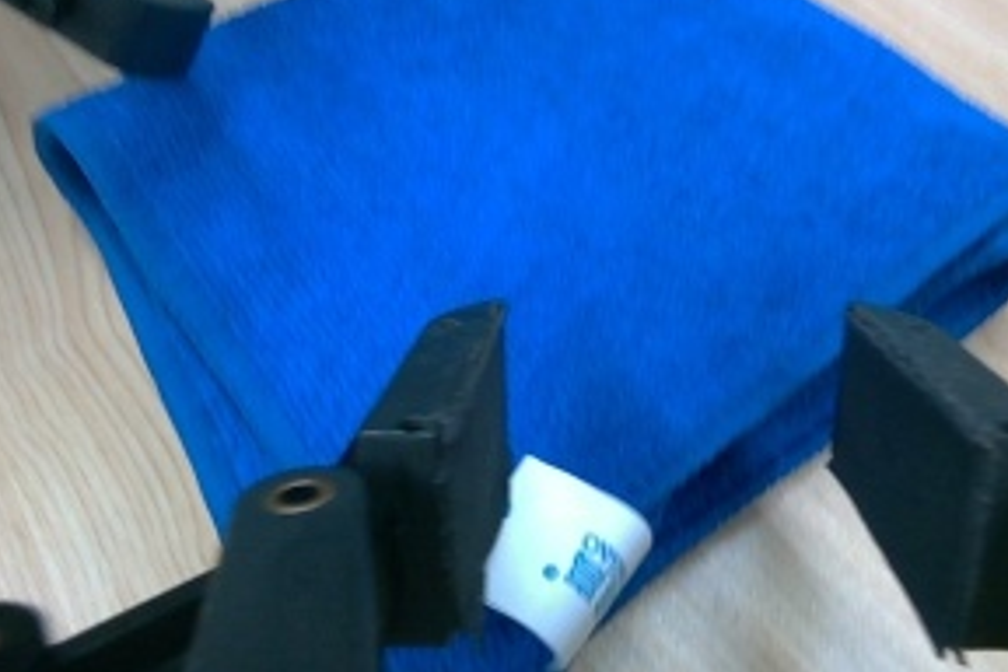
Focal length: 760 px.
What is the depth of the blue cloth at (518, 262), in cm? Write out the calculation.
Actual span ≈ 15.2 cm
Edges: (179, 425), (917, 71)
Span in the image = sqrt((917 - 179)^2 + (425 - 71)^2) = 819 px
Depth = focal length * actual span / span in the image = 760 * 15.2 / 819 = 14.1 cm
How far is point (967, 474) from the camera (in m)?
0.07
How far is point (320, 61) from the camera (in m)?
0.16
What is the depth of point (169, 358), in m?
0.13
